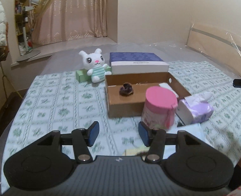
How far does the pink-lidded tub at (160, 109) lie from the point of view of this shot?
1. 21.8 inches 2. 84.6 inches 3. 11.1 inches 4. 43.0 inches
3.
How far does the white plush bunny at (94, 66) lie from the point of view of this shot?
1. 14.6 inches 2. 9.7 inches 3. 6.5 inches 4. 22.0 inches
4.
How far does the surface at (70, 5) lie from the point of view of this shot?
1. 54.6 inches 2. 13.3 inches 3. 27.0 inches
1.
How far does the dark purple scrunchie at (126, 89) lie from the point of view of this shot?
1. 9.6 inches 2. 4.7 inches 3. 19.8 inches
3.
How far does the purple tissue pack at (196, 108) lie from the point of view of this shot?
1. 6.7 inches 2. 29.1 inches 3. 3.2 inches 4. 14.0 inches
4.
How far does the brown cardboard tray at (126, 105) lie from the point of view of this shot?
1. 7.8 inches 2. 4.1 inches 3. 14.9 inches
3.
